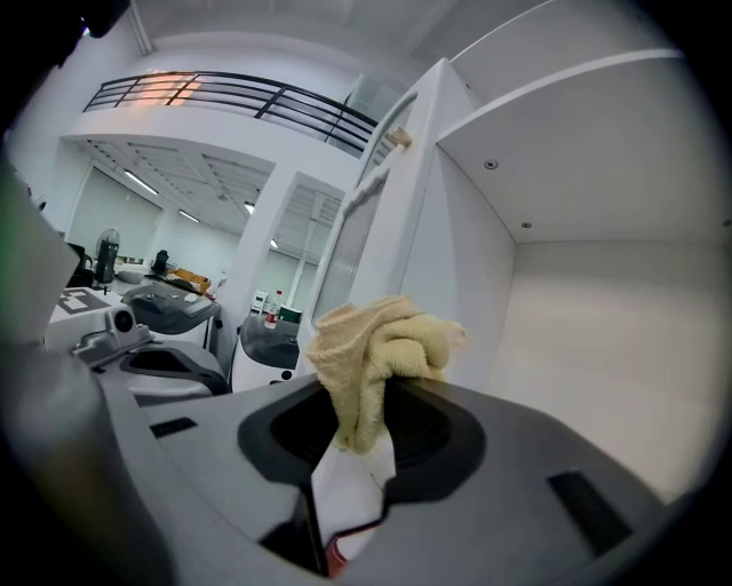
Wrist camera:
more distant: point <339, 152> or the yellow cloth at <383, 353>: point <339, 152>
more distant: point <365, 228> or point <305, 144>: point <305, 144>
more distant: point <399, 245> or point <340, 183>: point <340, 183>
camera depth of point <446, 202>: 15.2 cm
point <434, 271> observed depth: 14.9 cm
